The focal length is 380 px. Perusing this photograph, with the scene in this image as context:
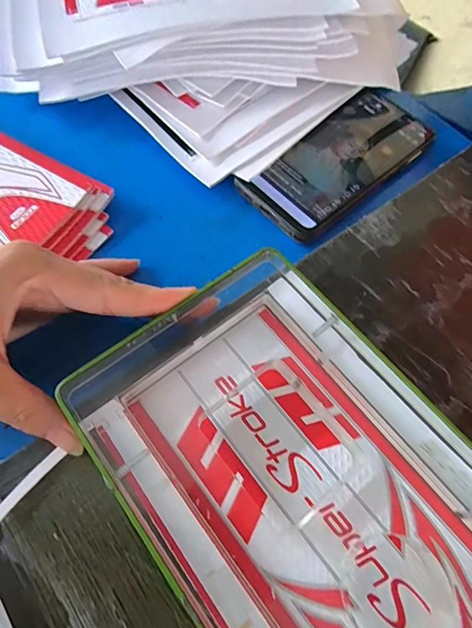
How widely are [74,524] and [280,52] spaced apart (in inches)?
13.36

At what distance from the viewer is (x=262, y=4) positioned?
0.292 meters

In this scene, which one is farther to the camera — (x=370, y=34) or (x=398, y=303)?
(x=370, y=34)

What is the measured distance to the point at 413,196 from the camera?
0.272 meters

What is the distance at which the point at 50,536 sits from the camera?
0.170 meters

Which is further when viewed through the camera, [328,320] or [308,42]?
[308,42]

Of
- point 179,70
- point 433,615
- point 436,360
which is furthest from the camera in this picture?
point 179,70

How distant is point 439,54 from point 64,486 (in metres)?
1.010

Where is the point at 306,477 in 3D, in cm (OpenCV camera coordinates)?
(3.4, 7.9, 18.4)

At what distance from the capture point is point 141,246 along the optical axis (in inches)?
10.50

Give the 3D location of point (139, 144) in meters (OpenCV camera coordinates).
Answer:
(-0.074, -0.131, 0.297)

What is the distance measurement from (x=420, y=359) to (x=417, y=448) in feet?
0.181

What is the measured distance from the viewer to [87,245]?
0.258m

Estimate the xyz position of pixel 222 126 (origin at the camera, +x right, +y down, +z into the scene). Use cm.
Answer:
(-1.0, -14.3, 29.2)

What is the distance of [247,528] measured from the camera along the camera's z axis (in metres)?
0.170

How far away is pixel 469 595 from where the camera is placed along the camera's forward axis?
0.526ft

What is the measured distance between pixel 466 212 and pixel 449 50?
74.6 centimetres

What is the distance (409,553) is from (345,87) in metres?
0.324

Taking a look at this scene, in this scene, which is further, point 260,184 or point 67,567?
point 260,184

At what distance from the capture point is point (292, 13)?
29.3 cm

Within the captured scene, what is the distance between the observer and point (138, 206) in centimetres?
28.0

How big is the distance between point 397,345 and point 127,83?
27.4 centimetres

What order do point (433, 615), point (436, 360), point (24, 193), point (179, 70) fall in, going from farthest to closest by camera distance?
point (179, 70), point (24, 193), point (436, 360), point (433, 615)
